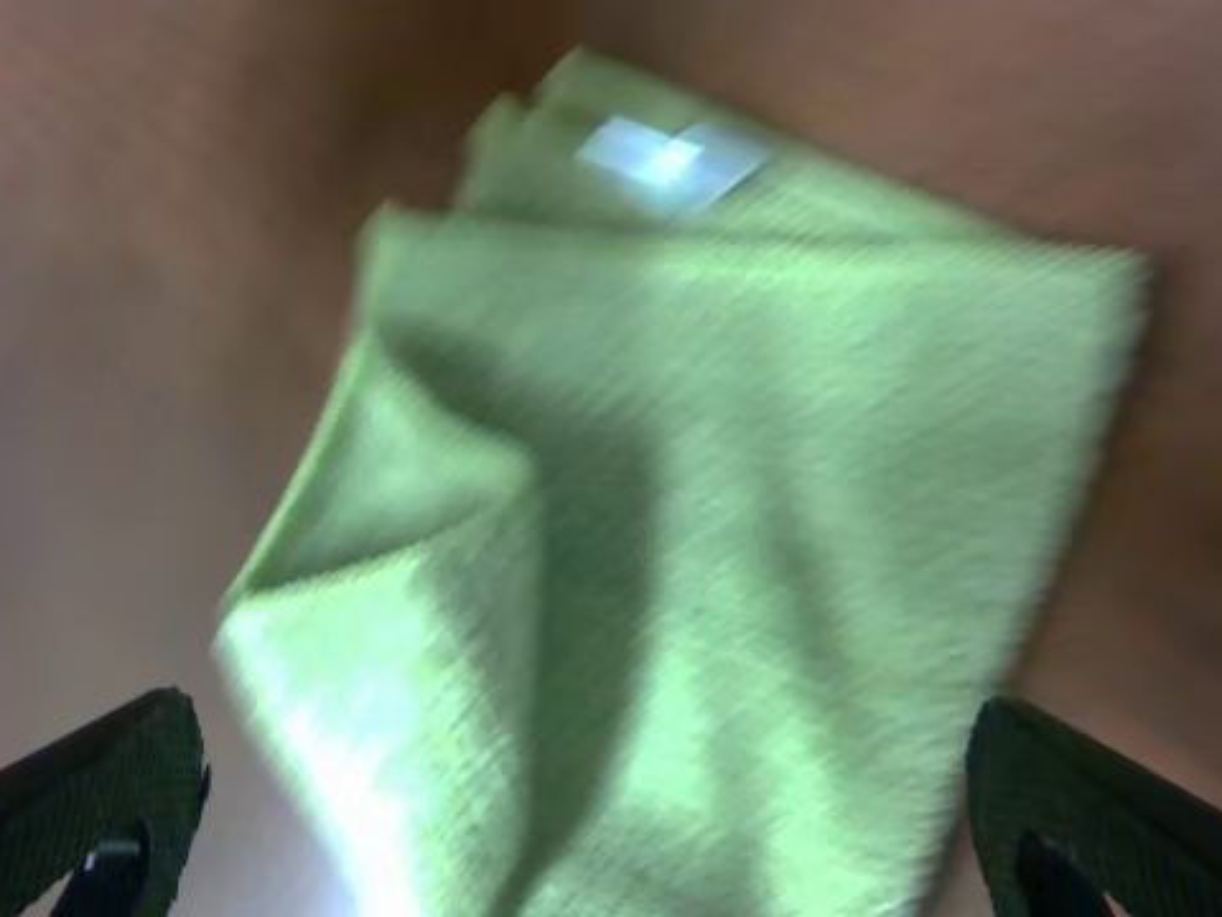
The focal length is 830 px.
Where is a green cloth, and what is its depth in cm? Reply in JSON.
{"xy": [637, 594], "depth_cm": 17.4}
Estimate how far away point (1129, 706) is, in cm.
14.4
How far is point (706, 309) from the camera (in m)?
0.174
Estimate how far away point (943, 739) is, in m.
0.154
